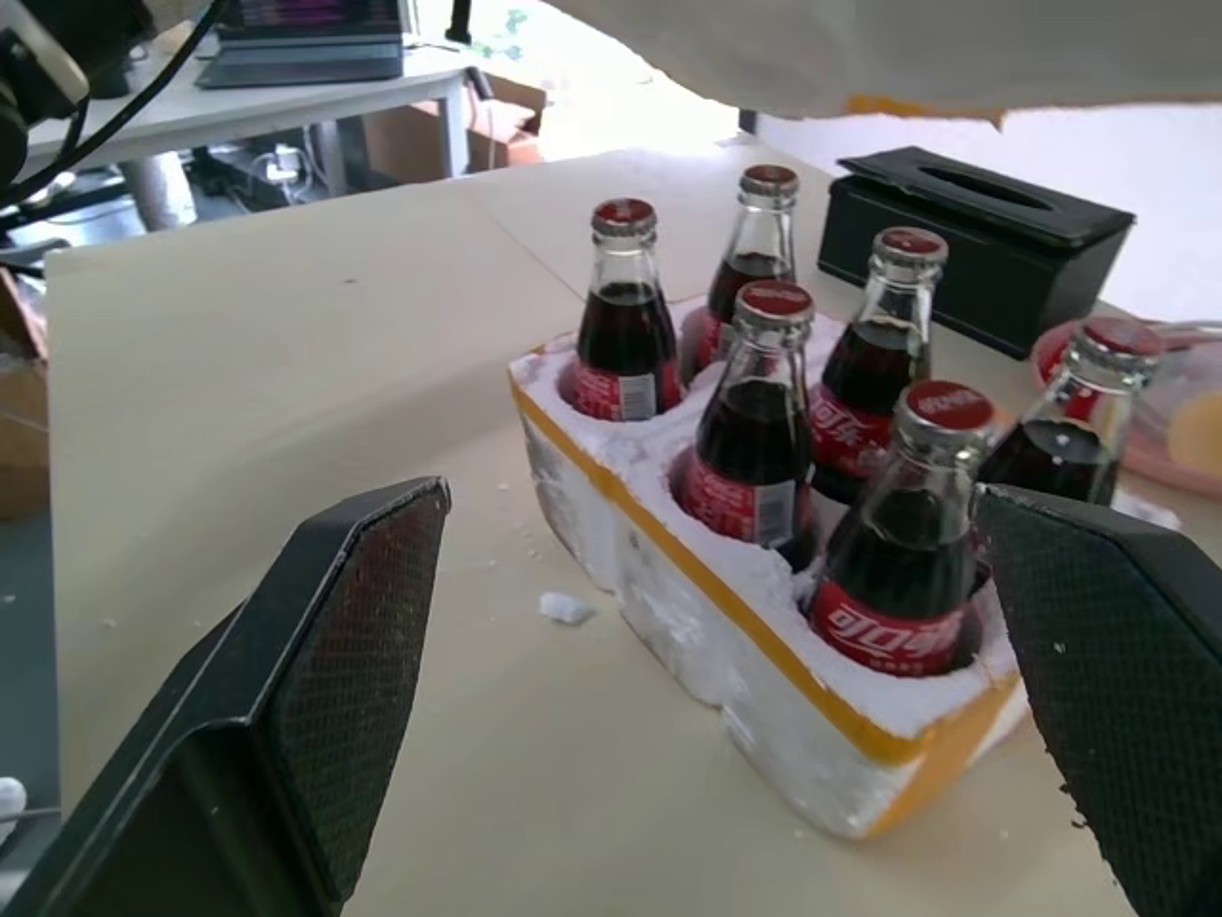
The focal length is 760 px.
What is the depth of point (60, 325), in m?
0.603
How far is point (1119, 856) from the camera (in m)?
0.070
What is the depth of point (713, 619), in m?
0.290
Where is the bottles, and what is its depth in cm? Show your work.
Location: (900, 556)
Opposite edges: (872, 668), (989, 402)
Size in the image = sqrt((989 - 872)^2 + (668 - 402)^2) = 291 px
True size: about 9.5 cm
Distance = focal length * true size / size in the image = 760 * 9.5 / 291 = 24.8 cm
